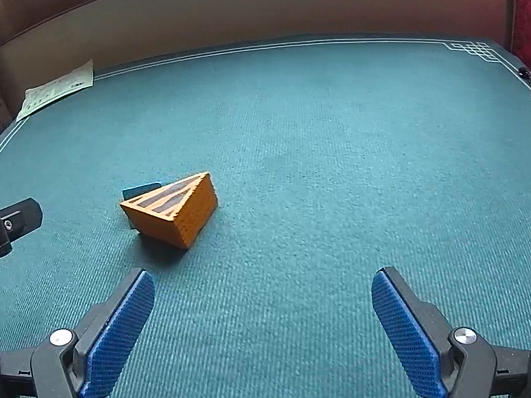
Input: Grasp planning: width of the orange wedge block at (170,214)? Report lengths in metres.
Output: 0.040 metres
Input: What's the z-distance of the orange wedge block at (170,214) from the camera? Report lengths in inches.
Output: 6.7 inches
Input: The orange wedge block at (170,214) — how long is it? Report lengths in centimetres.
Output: 5.6 centimetres
